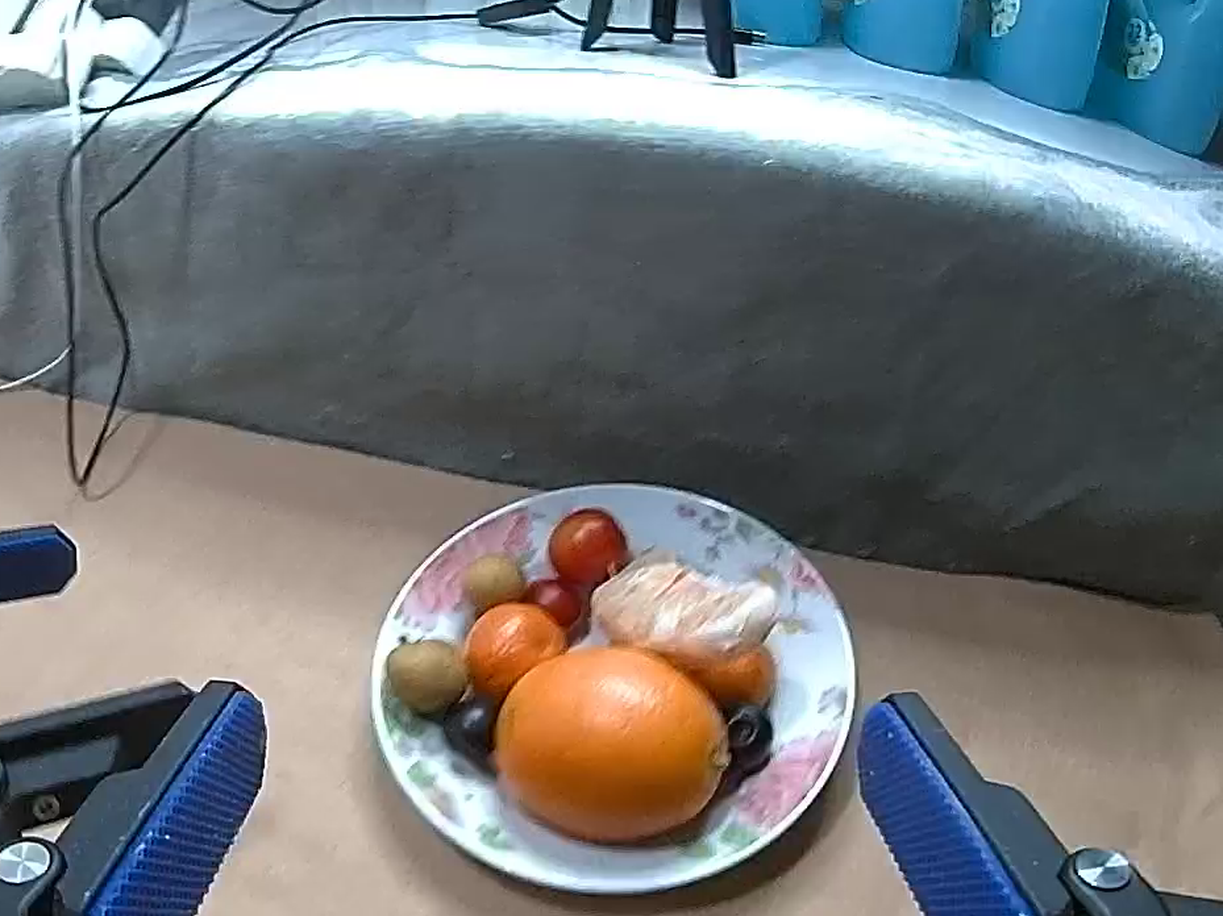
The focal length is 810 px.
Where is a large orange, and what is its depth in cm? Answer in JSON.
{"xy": [611, 746], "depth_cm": 23.0}
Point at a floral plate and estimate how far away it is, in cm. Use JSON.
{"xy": [815, 663], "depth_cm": 28.5}
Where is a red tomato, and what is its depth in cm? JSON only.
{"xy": [589, 544], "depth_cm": 32.1}
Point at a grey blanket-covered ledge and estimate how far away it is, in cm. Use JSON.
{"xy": [808, 295], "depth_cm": 29.2}
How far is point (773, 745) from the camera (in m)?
0.27
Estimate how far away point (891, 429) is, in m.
0.32
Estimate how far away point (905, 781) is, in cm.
9.8
